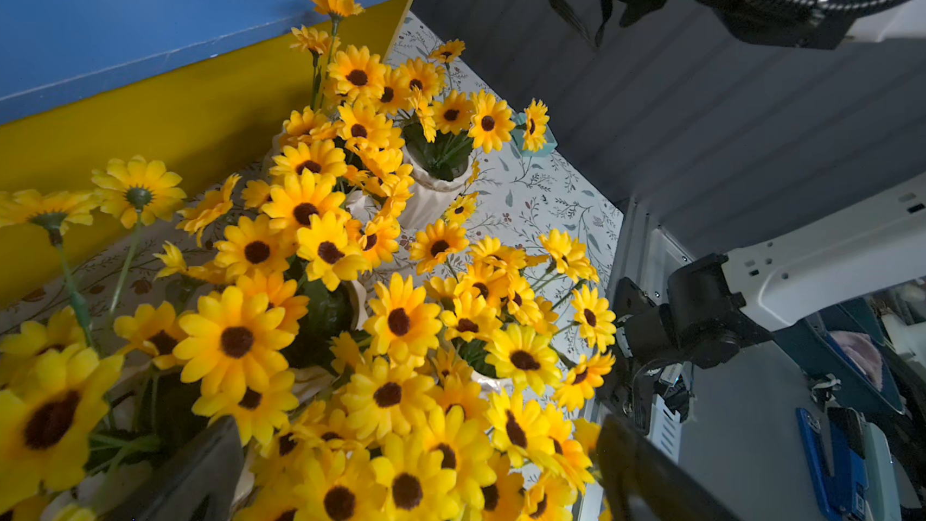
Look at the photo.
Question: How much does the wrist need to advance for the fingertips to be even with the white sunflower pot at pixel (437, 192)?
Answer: 26.9cm

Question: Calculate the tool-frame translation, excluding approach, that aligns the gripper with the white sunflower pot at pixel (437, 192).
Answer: 2.0cm right, then 4.7cm down

